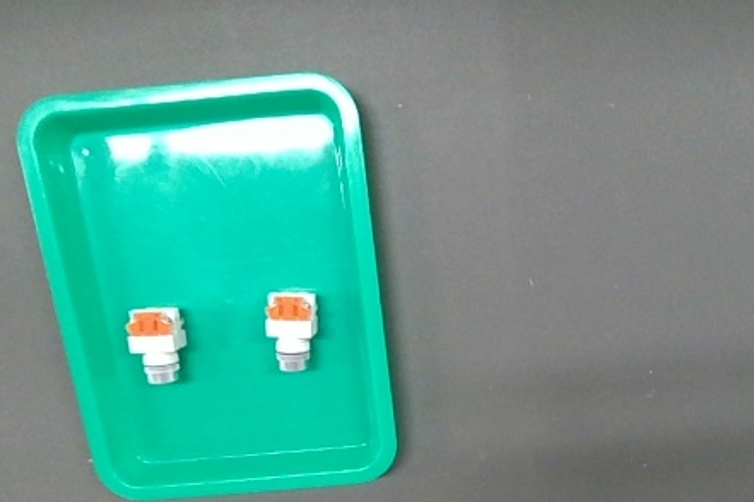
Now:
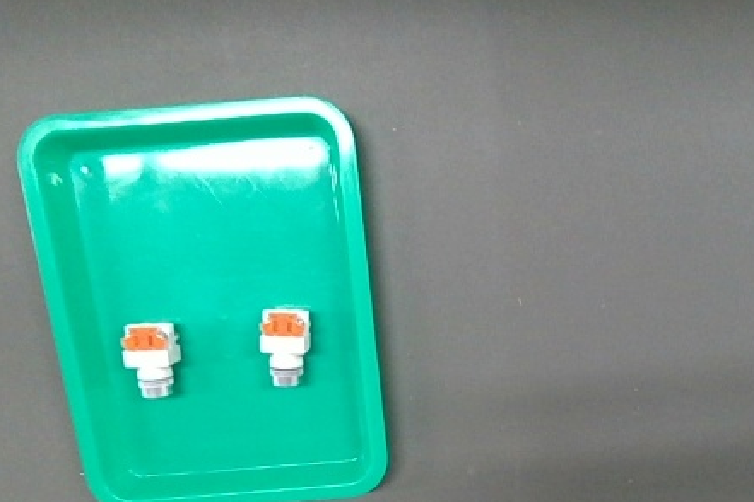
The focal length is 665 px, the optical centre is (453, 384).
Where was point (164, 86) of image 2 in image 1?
[165, 64]
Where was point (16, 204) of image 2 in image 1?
[17, 188]
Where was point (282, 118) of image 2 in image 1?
[285, 96]
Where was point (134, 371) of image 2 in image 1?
[139, 357]
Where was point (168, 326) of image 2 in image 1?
[173, 311]
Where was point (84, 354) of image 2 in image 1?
[89, 340]
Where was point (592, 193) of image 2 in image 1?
[605, 169]
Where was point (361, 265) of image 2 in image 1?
[368, 246]
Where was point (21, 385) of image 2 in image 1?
[27, 372]
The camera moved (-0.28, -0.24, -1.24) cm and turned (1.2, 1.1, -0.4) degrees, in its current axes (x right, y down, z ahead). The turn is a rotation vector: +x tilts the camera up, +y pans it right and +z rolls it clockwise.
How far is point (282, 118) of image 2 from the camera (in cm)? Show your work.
Match in image 1: (285, 96)
Lens distortion: small
Corrected for the turn = (285, 96) rotated by (-1.2, -1.1, 0.4) degrees = (275, 110)
Parallax in y = 110 − 118 = -8 px, too small to triangulate
Depth by eye ≈ 51.8 cm
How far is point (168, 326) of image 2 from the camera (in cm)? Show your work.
Match in image 1: (173, 311)
Lens distortion: small
Corrected for the turn = (173, 311) rotated by (-1.2, -1.1, 0.4) degrees = (159, 323)
Parallax in x = 159 − 168 = -9 px, too small to triangulate
Depth by eye ≈ 55.5 cm
